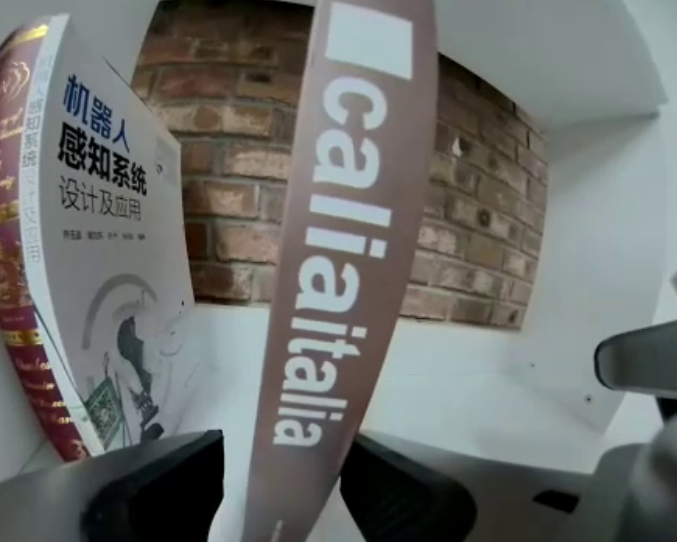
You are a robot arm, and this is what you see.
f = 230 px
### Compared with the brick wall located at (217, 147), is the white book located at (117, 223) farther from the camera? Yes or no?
No.

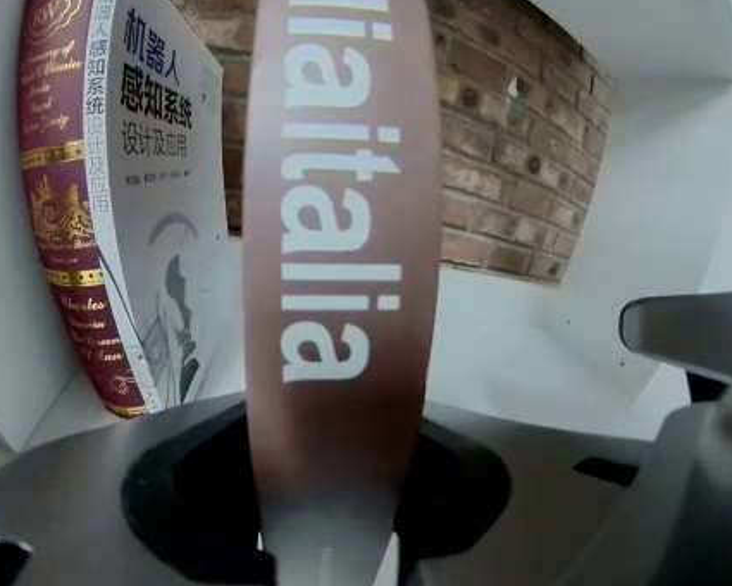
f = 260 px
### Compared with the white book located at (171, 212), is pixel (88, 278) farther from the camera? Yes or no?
No.

